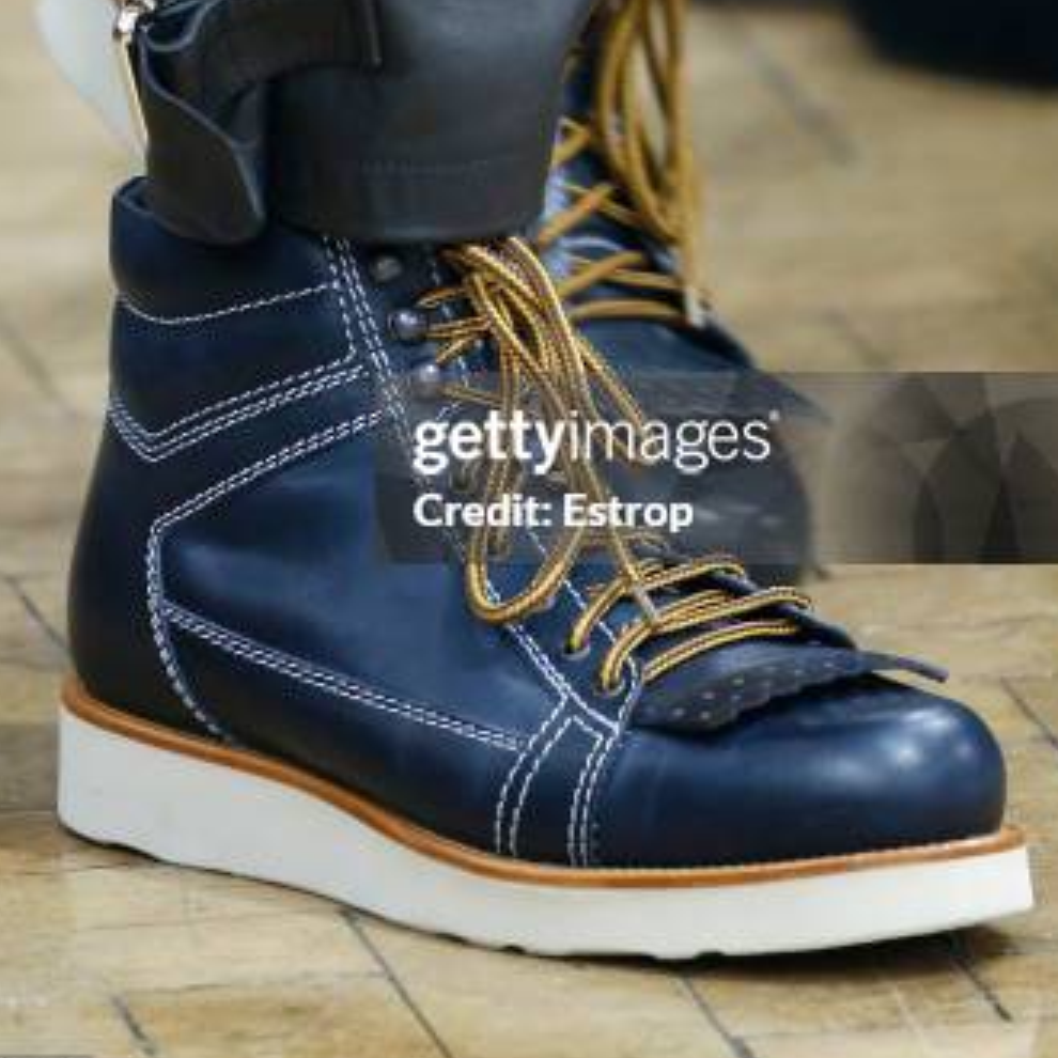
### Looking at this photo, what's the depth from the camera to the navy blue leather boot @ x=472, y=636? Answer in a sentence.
Along the camera's viewing axis, the navy blue leather boot @ x=472, y=636 is 178.1 centimetres out.

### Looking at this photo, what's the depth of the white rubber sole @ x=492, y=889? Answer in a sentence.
Along the camera's viewing axis, the white rubber sole @ x=492, y=889 is 175.8 centimetres out.

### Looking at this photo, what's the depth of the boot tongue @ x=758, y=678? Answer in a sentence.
Along the camera's viewing axis, the boot tongue @ x=758, y=678 is 174.9 centimetres out.

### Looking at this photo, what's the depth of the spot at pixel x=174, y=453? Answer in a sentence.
Along the camera's viewing axis, the spot at pixel x=174, y=453 is 182.8 centimetres out.

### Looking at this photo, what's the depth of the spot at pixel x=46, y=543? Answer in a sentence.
Along the camera's viewing axis, the spot at pixel x=46, y=543 is 206.3 centimetres out.

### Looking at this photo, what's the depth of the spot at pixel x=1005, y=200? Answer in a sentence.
Along the camera's viewing axis, the spot at pixel x=1005, y=200 is 243.2 centimetres out.

